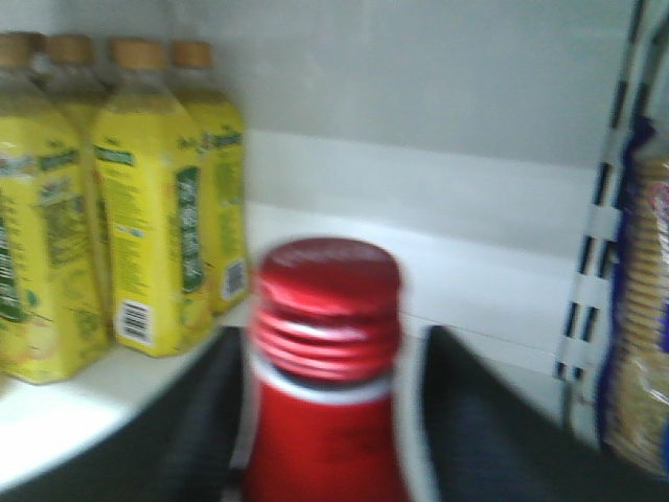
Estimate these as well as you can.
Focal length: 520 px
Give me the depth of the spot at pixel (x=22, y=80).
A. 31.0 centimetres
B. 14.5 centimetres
A.
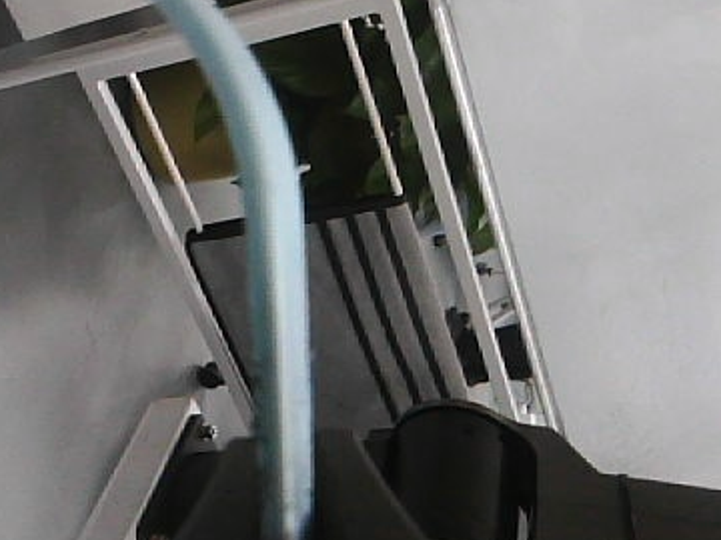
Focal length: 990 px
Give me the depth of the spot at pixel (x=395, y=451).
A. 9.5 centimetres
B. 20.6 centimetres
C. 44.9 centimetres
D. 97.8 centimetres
C.
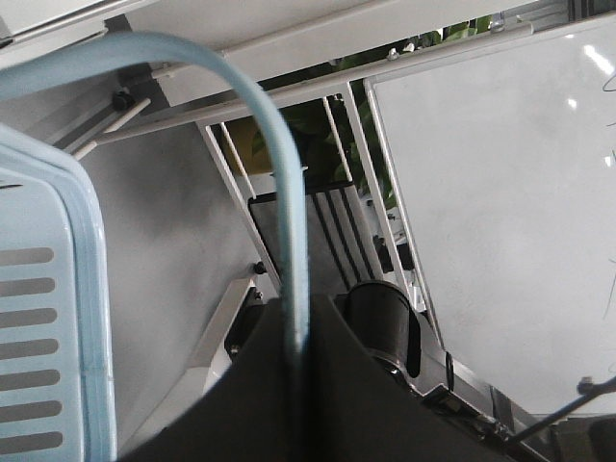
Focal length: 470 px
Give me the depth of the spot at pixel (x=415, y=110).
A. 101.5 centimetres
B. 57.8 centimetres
A.
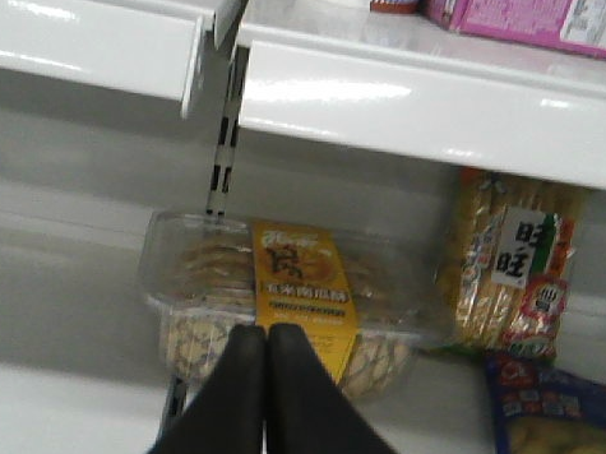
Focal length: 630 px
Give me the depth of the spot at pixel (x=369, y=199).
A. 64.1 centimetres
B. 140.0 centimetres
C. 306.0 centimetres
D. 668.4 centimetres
A.
